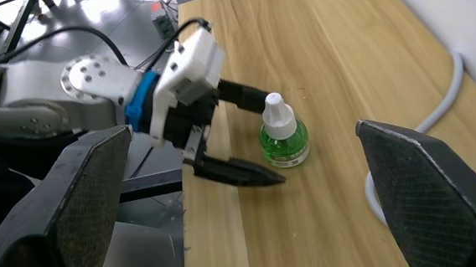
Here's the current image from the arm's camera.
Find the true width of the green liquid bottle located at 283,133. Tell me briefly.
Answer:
It measures about 4.2cm.
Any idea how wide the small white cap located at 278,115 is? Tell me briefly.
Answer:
roughly 2.6cm
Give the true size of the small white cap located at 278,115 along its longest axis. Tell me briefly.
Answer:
It's 4.1cm long.
